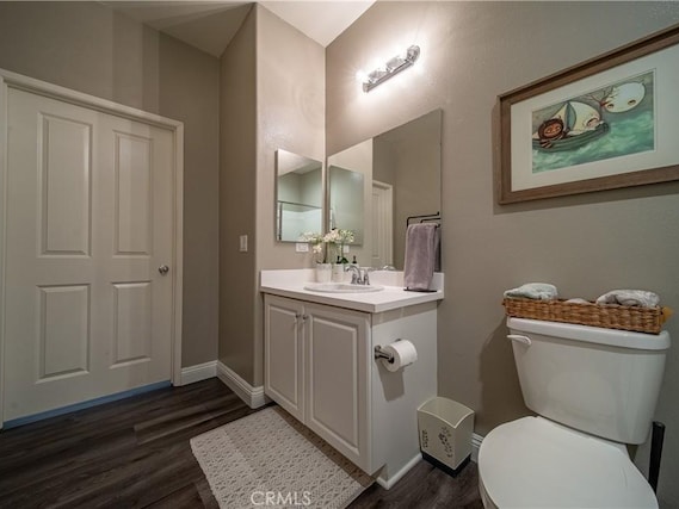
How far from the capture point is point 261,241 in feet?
5.97

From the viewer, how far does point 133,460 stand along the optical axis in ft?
4.32

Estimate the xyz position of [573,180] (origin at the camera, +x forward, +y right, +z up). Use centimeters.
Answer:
(104, 90, 28)

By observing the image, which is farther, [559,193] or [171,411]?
[171,411]

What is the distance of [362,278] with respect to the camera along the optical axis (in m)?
1.70

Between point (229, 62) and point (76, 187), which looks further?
point (229, 62)

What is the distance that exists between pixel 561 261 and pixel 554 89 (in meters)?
0.69

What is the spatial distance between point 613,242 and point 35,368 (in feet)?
9.61

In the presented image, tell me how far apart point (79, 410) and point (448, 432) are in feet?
7.22

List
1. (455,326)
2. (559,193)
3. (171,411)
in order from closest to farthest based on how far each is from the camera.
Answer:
1. (559,193)
2. (455,326)
3. (171,411)

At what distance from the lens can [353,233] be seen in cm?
190

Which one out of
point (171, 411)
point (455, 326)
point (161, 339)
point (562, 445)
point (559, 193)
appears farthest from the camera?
point (161, 339)

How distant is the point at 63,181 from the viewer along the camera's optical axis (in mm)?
1700

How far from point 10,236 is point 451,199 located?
2430 millimetres

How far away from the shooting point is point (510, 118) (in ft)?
3.93

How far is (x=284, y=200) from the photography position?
1935 millimetres

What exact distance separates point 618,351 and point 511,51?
4.10ft

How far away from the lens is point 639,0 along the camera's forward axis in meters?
0.92

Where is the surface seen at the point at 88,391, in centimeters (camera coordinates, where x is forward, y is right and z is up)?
(177, -161, -88)

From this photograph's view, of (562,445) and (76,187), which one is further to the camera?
(76,187)

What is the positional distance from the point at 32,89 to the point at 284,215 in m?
1.58

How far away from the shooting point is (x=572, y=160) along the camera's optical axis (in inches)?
41.2

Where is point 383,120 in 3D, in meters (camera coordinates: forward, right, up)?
(1.73, 0.28, 0.85)
